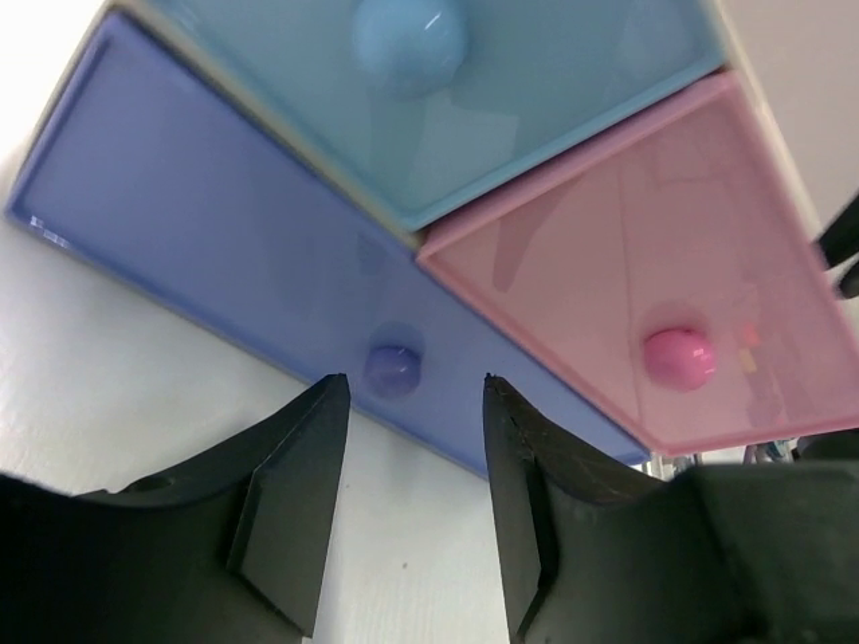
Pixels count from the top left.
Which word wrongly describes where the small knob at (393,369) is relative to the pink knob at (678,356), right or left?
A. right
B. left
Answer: A. right
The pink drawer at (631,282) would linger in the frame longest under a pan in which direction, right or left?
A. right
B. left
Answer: A. right
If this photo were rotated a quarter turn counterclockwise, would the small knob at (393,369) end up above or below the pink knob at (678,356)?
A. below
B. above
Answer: A. below
